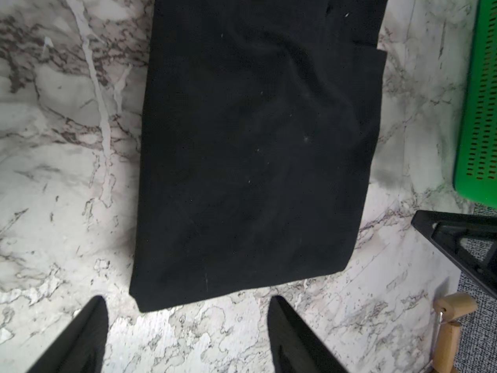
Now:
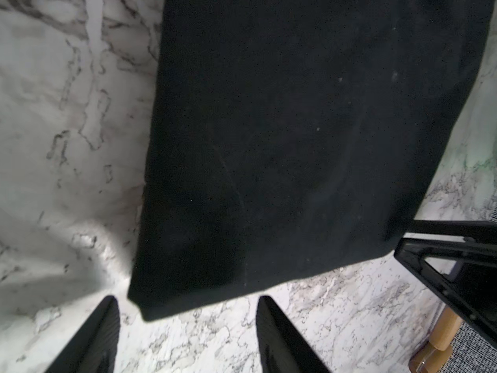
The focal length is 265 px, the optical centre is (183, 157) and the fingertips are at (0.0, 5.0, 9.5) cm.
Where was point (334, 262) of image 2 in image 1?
[283, 276]
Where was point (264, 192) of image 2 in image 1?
[215, 225]
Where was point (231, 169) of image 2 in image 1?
[190, 213]
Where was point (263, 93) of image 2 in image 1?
[204, 166]
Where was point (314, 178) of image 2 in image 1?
[251, 213]
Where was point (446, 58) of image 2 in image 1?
[346, 122]
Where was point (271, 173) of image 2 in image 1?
[218, 213]
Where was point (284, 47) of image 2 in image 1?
[216, 138]
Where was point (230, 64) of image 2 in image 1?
[182, 153]
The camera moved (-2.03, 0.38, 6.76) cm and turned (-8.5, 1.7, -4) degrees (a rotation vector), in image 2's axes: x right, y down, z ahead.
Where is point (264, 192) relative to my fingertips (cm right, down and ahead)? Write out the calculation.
Same point in image 1: (215, 225)
Lens distortion: small
Without the rotation = (215, 225) rotated by (8.5, -1.7, 4) degrees = (203, 186)
Disparity in x = 203 − 264 = -61 px
Pixels from centre = 203 − 183 = 20 px
Depth = (focal length × move right − pixels from centre × move ahead) / disparity = (265 × (-2.03) − 20 × 6.76) / (-61) = (-537.95 − 135.2) / (-61) = -673.15 / (-61) = 11.0 cm
Right of the camera = (x − centre x) × depth / focal length = (264 − 183) × 11.0 / 265 = 3.4 cm
Down from the camera = (y − centre y) × depth / focal length = (192 − 157) × 11.0 / 265 = 1.5 cm
From the fingertips = (right, down, depth) − fingertips = (3.4, 1.5, 11.0) − (0.0, 5.0, 9.5) = (3.4, -3.5, 1.5) cm
Between the fingers? no
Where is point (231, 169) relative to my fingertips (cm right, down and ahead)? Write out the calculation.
Same point in image 1: (190, 213)
Lens distortion: small
Without the rotation = (190, 213) rotated by (8.5, -1.7, 4) degrees = (180, 173)
Disparity in x = 180 − 231 = -51 px
Pixels from centre = 180 − 183 = -3 px
Depth = (focal length × move right − pixels from centre × move ahead) / disparity = (265 × (-2.03) − (-3) × 6.76) / (-51) = (-537.95 − (-20.28)) / (-51) = -517.67 / (-51) = 10.2 cm
Right of the camera = (x − centre x) × depth / focal length = (231 − 183) × 10.2 / 265 = 1.8 cm
Down from the camera = (y − centre y) × depth / focal length = (169 − 157) × 10.2 / 265 = 0.5 cm
From the fingertips = (right, down, depth) − fingertips = (1.8, 0.5, 10.2) − (0.0, 5.0, 9.5) = (1.8, -4.5, 0.7) cm
Between the fingers? no
